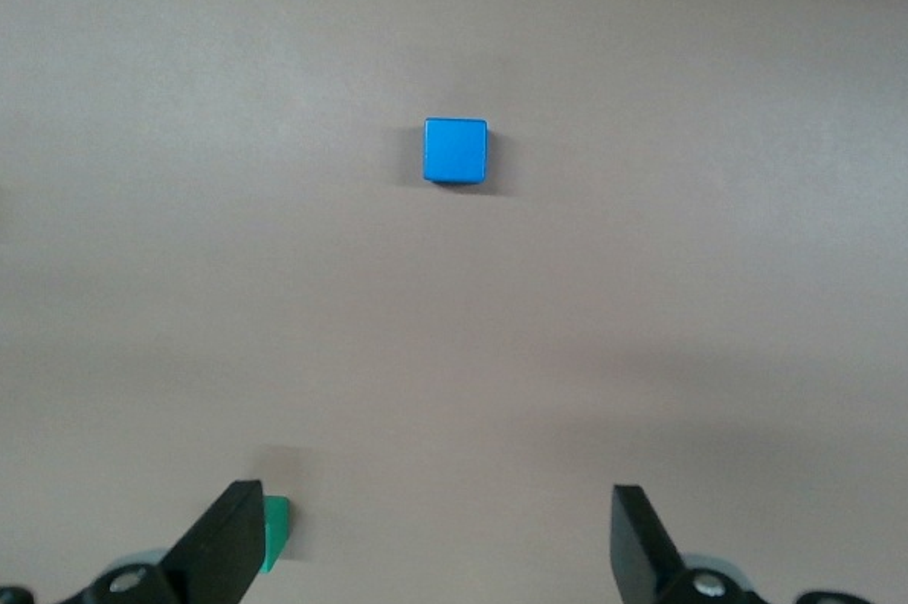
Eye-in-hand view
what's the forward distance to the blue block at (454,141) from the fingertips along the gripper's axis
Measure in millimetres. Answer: 332 mm from the fingertips.
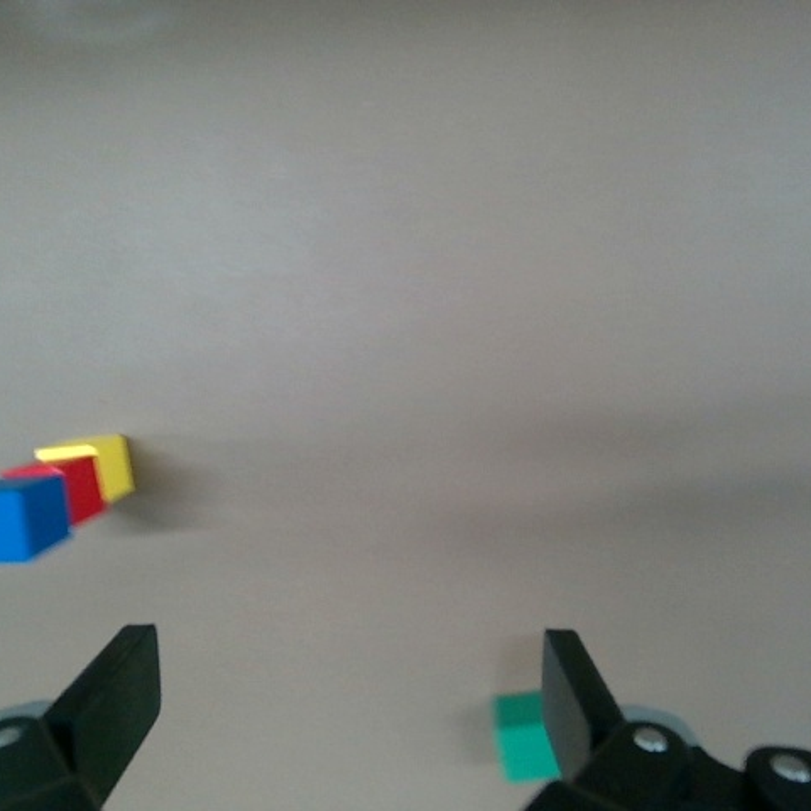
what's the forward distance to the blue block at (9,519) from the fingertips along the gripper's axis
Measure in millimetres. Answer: 261 mm from the fingertips.
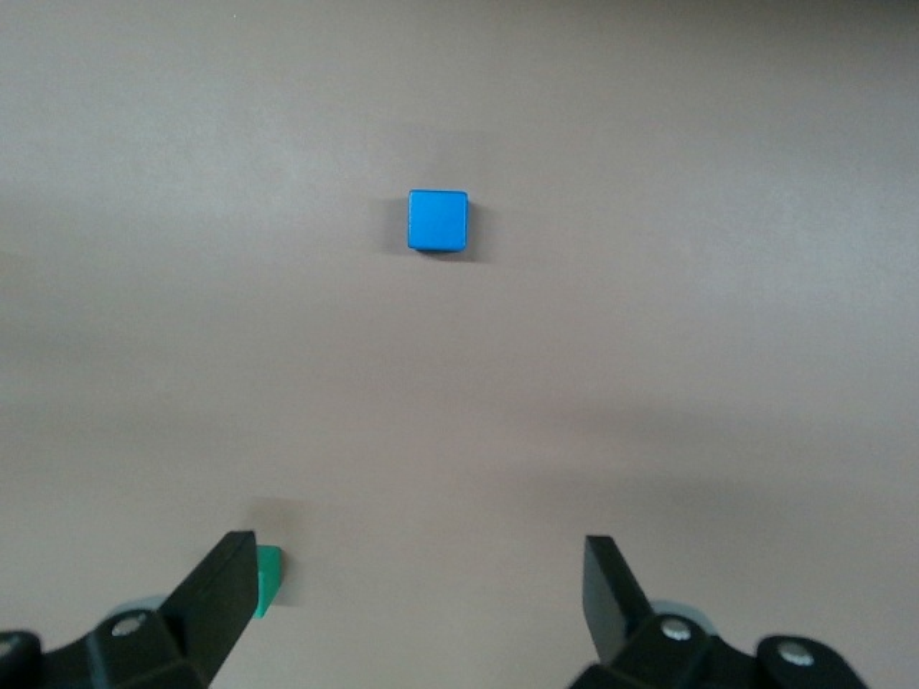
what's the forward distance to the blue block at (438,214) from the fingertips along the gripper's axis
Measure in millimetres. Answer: 332 mm from the fingertips.
